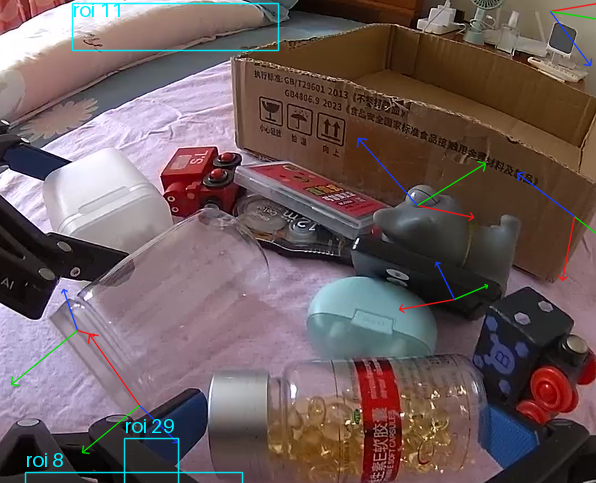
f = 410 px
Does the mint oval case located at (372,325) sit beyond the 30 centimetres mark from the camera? no
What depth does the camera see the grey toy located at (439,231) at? around 17.6 centimetres
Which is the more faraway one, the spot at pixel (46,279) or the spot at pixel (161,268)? the spot at pixel (161,268)
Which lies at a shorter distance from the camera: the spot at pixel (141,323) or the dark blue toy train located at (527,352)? the dark blue toy train located at (527,352)
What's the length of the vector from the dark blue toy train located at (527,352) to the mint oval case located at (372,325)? around 6.5 centimetres
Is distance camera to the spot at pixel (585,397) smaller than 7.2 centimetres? no
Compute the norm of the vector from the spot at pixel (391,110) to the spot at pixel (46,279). around 18.9 centimetres
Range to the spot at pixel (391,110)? around 22.0 centimetres
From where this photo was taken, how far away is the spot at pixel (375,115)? around 22.9 centimetres
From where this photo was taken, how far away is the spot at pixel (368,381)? around 11.5 centimetres
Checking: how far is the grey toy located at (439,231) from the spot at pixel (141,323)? around 13.4 centimetres
